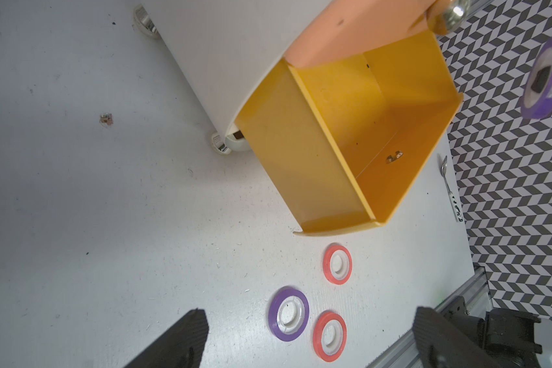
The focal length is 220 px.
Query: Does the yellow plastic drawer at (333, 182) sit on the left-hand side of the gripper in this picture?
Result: No.
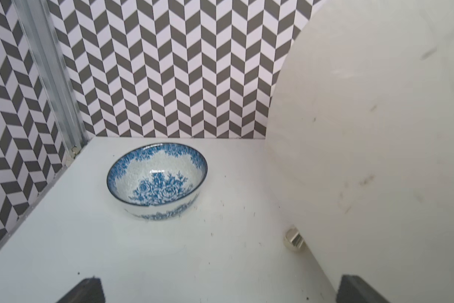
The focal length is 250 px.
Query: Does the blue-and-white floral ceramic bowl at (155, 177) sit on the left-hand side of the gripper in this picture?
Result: Yes.
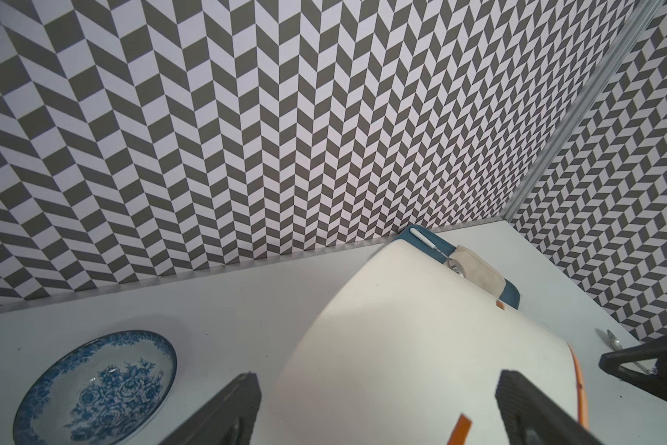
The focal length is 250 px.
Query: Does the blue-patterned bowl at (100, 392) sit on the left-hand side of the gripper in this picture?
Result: Yes.
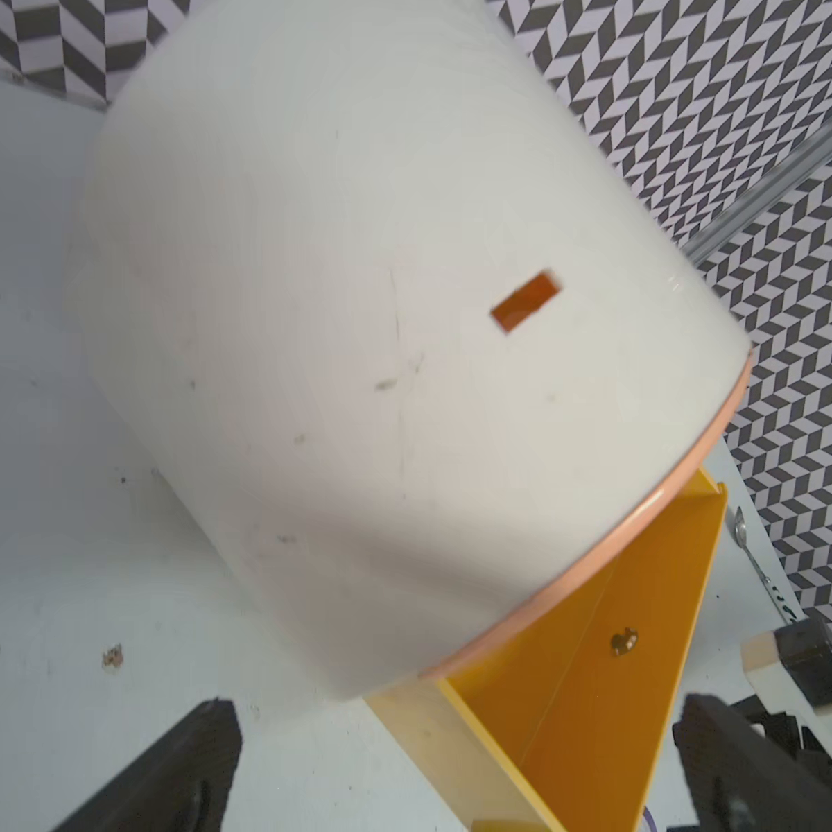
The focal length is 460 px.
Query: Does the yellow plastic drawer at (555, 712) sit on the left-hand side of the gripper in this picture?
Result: No.
